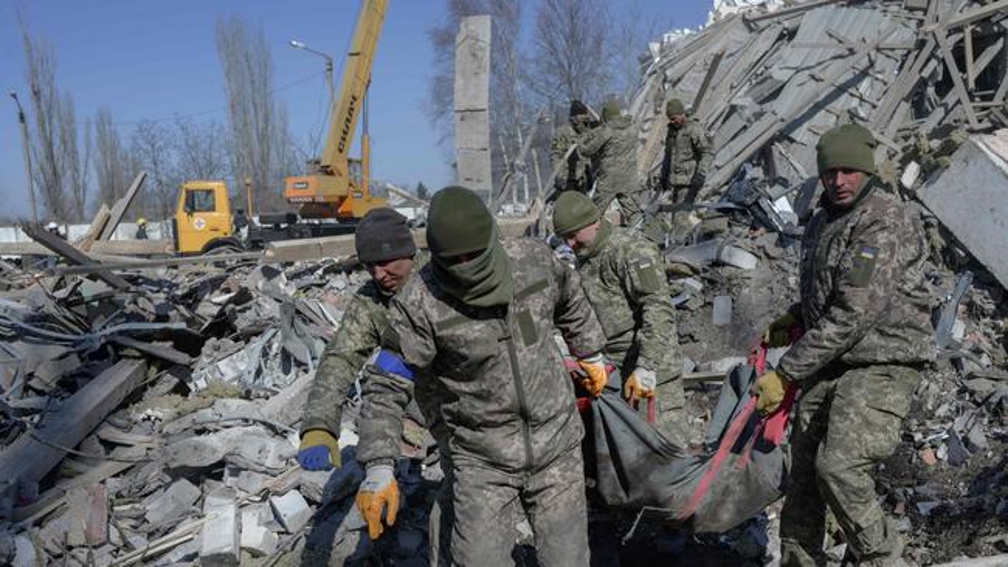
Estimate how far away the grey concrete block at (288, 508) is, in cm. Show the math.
Opposite edges: (274, 495), (298, 531)
True size ≈ 25.2 cm
Apparent size = √((298 - 274)² + (531 - 495)²) = 43 px
Focal length ≈ 760 px
Distance from the camera = focal length · true size / apparent size = 760 · 25.2 / 43 = 445.4 cm
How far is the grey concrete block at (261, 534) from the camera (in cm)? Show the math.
Opposite edges: (259, 505), (259, 556)
True size ≈ 29.0 cm
Apparent size = 556 - 505 = 51 px
Distance from the camera = focal length · true size / apparent size = 760 · 29.0 / 51 = 432.2 cm
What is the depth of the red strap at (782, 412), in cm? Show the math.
Opposite edges: (789, 385), (775, 445)
True size ≈ 26.9 cm
Apparent size = √((789 - 775)² + (445 - 385)²) = 62 px
Distance from the camera = focal length · true size / apparent size = 760 · 26.9 / 62 = 329.7 cm
